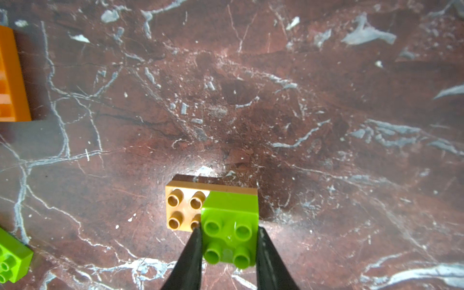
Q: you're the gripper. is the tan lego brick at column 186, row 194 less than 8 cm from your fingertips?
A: yep
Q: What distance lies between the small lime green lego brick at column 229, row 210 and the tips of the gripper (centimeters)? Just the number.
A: 1.8
